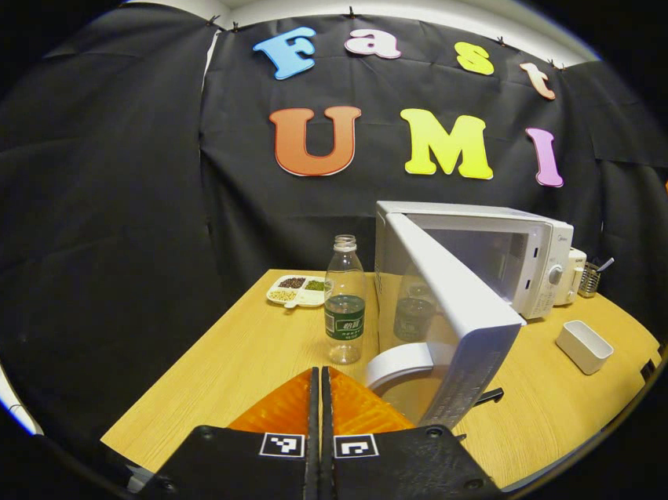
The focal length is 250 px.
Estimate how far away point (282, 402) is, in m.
0.101
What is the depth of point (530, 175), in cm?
70.7
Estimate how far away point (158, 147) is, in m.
0.569
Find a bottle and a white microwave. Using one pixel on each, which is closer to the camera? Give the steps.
Bottle: at (346, 274), depth ≈ 32.9 cm
White microwave: at (509, 243), depth ≈ 44.0 cm
Compare the depths: 32.9 < 44.0
Answer: bottle
